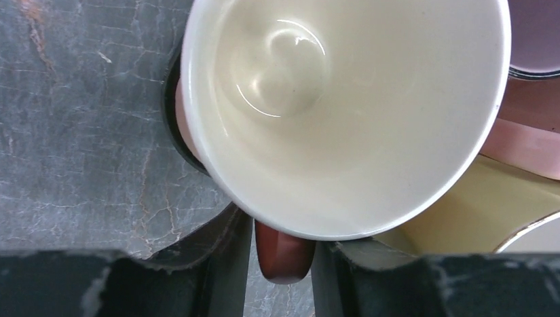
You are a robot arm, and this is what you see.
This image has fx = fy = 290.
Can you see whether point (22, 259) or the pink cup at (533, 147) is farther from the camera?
pink cup at (533, 147)
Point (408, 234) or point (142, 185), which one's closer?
point (408, 234)
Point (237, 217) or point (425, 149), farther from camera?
point (237, 217)
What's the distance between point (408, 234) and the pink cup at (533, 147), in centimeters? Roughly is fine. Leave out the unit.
5
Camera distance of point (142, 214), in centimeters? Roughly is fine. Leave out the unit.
18
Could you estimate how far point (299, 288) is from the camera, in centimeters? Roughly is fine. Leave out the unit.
23
